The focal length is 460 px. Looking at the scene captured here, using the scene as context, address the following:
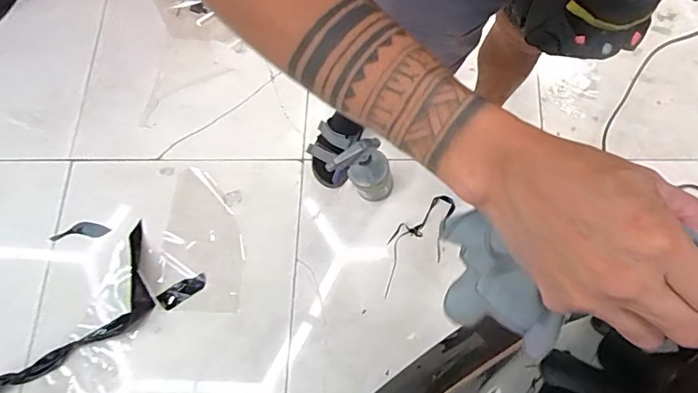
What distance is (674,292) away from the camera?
0.590ft

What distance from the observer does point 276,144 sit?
123.2 centimetres

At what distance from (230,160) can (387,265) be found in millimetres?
494

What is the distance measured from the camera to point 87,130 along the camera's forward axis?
1300mm

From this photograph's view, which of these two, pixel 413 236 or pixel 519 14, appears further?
pixel 413 236

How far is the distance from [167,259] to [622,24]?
3.676 feet

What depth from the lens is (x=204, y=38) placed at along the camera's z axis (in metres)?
1.302

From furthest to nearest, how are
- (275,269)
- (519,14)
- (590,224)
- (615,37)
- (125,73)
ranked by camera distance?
(125,73) → (275,269) → (519,14) → (615,37) → (590,224)

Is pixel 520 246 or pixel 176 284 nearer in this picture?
pixel 520 246

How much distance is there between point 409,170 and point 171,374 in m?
0.728

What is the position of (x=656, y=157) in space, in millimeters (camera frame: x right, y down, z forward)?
(789, -98, 1083)

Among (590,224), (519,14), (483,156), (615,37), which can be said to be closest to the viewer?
(590,224)

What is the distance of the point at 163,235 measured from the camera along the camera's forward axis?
1.222m

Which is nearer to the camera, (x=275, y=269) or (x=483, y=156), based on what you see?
(x=483, y=156)

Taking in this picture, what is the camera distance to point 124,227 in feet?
4.034

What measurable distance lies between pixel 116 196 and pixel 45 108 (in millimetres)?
441

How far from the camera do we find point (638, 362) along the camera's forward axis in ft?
0.839

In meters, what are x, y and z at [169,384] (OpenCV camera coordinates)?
(-0.400, 0.424, 1.135)

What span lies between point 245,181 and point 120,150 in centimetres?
33.8

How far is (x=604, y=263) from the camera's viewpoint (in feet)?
0.599

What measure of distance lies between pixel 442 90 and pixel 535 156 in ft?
0.181

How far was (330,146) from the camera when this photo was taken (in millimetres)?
1164

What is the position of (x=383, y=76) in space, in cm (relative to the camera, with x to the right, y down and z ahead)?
(1.8, -6.1, 22.9)
